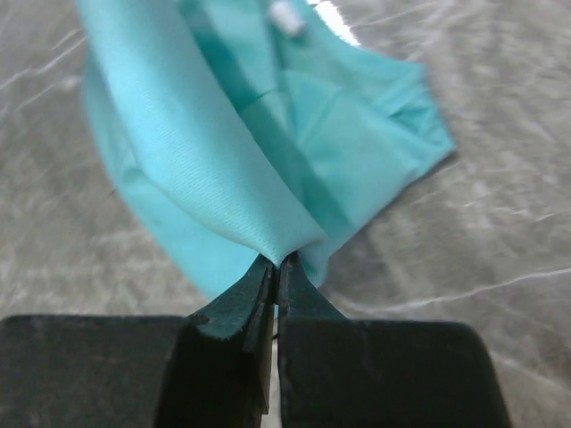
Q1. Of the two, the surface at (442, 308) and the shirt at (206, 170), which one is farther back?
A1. In this photo, of the surface at (442, 308) and the shirt at (206, 170), the more distant one is the surface at (442, 308).

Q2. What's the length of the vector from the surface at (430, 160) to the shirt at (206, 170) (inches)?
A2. The vector from the surface at (430, 160) to the shirt at (206, 170) has a length of 5.3 in.

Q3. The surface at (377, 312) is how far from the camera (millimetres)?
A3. The camera is separated from the surface at (377, 312) by 234 mm.

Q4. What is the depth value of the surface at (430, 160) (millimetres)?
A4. The camera sees the surface at (430, 160) at a depth of 206 mm.

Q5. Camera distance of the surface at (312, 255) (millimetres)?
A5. The distance from the camera to the surface at (312, 255) is 151 mm.

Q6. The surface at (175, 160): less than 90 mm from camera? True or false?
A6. False.

